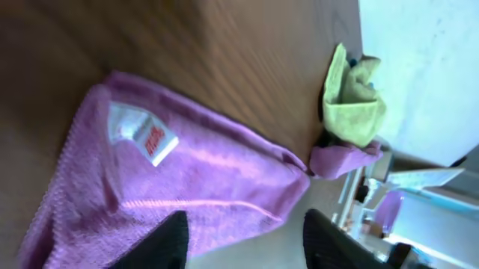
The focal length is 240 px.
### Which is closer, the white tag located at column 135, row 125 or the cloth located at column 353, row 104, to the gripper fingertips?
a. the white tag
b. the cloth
a. the white tag

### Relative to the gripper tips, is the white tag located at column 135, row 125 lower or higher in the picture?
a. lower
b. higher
b. higher

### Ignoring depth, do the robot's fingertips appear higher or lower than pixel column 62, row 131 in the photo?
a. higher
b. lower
b. lower

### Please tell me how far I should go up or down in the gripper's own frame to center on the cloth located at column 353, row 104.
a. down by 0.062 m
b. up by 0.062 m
a. down by 0.062 m

